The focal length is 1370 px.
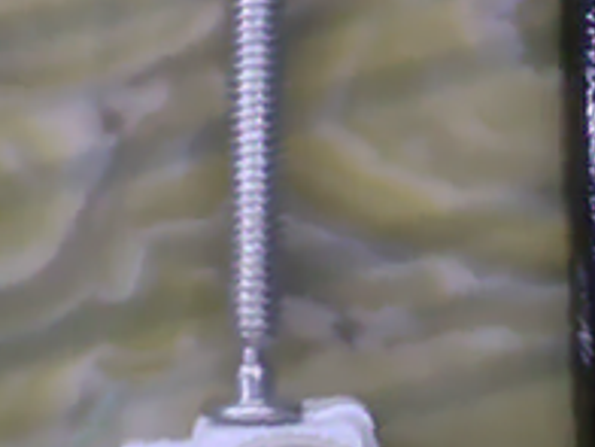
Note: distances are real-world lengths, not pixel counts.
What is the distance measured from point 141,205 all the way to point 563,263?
110mm

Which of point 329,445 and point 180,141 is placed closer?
point 329,445

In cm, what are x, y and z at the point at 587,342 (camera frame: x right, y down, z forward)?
(7.2, 3.0, 34.1)

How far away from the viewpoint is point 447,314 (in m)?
0.354

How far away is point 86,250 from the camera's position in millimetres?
355

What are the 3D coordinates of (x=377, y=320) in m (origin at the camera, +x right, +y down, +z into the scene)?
(0.021, 0.025, 0.354)

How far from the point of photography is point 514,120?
355 mm

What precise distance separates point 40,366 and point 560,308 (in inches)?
5.31

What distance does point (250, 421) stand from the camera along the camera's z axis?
1.075ft

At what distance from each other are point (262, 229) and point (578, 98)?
8.7 cm

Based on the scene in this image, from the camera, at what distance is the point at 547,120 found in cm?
35.5

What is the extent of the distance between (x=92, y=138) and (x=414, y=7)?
9.0 cm

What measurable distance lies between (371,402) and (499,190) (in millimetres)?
64

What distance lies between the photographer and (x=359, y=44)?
0.356 meters

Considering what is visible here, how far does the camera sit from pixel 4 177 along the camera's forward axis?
0.356 meters

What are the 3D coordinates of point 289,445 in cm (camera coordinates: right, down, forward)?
(-0.1, 4.1, 25.5)

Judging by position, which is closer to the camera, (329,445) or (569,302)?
(329,445)

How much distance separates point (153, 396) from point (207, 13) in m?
0.100

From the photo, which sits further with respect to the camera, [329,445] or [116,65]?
[116,65]

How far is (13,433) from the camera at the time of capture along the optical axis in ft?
1.162

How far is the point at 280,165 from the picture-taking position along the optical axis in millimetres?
355
